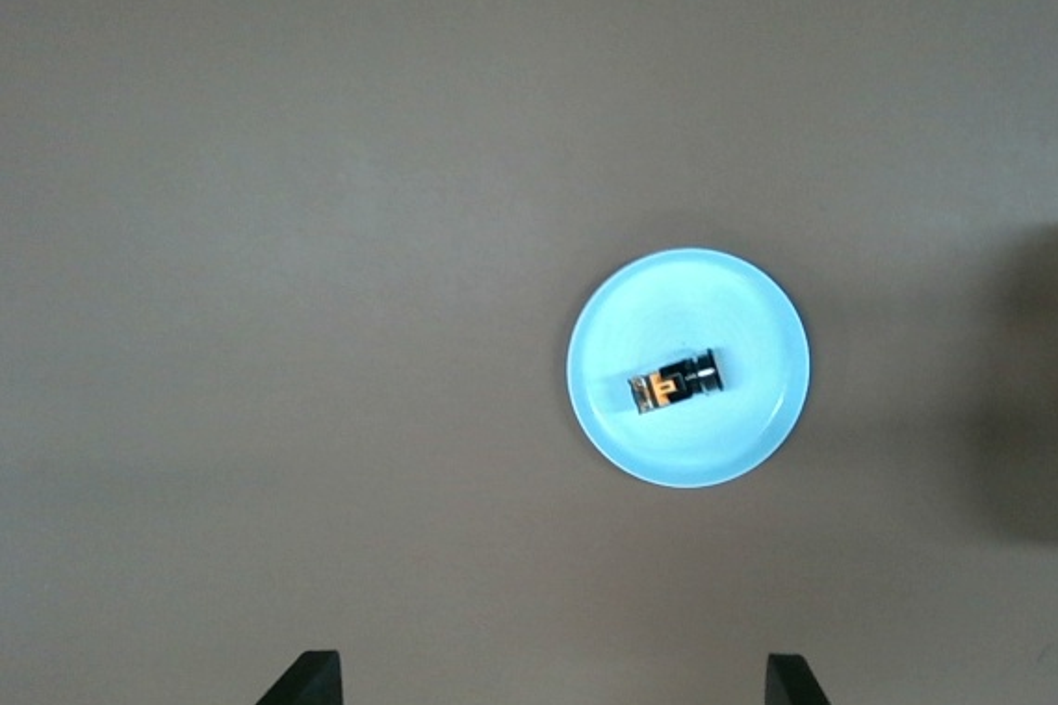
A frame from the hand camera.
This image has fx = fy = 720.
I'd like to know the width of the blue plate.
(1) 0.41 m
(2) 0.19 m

(2)

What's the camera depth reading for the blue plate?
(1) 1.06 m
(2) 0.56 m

(2)

